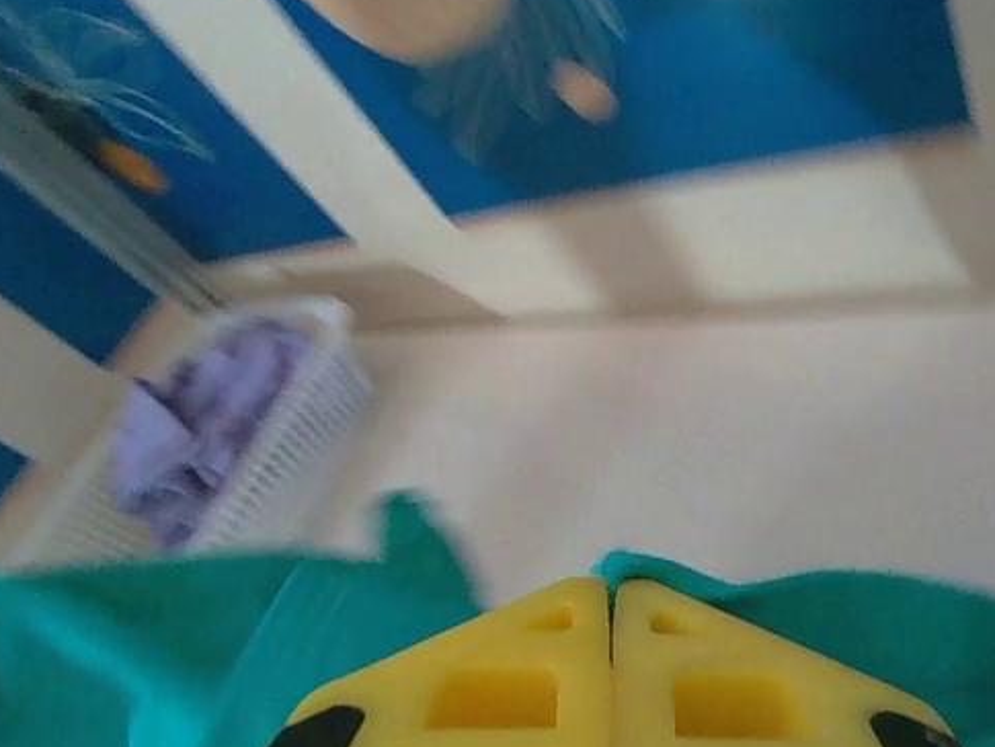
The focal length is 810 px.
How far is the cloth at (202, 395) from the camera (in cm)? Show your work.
Physical span ≈ 20.5 cm
Edges: (132, 512), (247, 322)
Span in the image = √((247 - 132)² + (512 - 322)²) = 222 px
Depth = focal length · physical span / span in the image = 810 · 20.5 / 222 = 74.8 cm
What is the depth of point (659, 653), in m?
0.072
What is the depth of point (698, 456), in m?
0.570
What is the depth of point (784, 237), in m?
0.577
